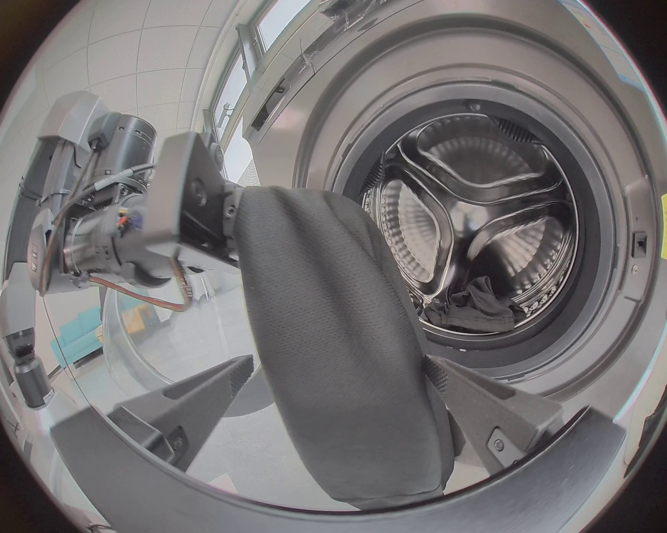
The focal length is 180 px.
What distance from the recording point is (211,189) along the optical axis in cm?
7.4

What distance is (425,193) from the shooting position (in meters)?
0.386

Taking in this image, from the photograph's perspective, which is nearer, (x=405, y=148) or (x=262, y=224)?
(x=262, y=224)

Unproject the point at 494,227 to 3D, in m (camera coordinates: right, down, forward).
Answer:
(0.339, -0.081, 0.298)

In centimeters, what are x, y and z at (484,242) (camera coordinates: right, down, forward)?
(33.4, -5.2, 32.6)

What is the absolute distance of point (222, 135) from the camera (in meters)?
1.757

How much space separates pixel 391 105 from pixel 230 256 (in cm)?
18.7

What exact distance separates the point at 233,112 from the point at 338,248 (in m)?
2.411

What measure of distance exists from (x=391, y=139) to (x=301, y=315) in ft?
0.664

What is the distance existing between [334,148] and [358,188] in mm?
60

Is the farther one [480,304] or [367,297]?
[480,304]

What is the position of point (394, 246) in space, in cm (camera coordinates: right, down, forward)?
(17.4, -5.6, 50.4)

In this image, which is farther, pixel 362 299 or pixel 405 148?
pixel 405 148

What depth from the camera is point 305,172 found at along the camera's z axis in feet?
0.775

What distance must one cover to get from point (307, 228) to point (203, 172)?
57 mm

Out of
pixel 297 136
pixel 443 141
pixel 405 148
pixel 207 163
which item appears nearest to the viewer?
pixel 207 163

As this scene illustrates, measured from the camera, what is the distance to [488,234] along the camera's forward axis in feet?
1.024

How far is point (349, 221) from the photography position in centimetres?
9.4

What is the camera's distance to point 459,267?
391 mm

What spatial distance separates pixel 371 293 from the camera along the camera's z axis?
0.089m

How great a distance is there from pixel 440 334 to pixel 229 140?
8.867 ft

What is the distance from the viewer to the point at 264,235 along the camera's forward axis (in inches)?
3.18

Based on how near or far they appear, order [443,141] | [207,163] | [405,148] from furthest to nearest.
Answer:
1. [405,148]
2. [443,141]
3. [207,163]
